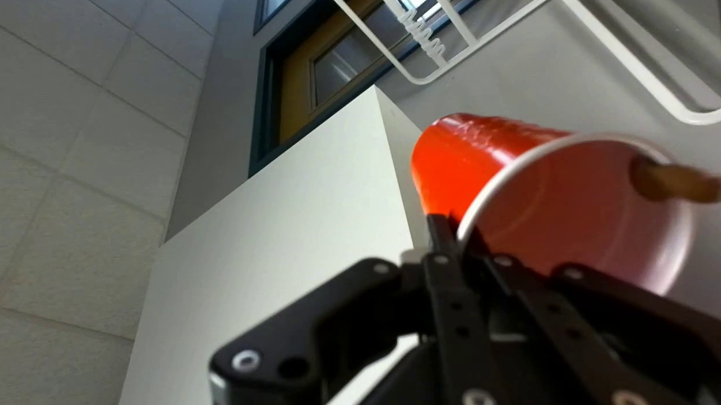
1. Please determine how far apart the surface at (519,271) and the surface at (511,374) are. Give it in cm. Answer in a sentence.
distance from the surface at (519,271) to the surface at (511,374) is roughly 4.2 centimeters
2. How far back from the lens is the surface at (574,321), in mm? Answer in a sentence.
The depth of the surface at (574,321) is 93 millimeters.
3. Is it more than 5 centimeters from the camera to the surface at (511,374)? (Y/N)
Y
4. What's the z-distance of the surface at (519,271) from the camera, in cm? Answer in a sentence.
The camera sees the surface at (519,271) at a depth of 12.1 centimeters.
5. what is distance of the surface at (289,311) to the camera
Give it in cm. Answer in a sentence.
The surface at (289,311) has a depth from the camera of 10.2 centimeters.
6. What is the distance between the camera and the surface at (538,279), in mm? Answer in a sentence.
Looking through the camera, the surface at (538,279) is about 121 millimeters away.
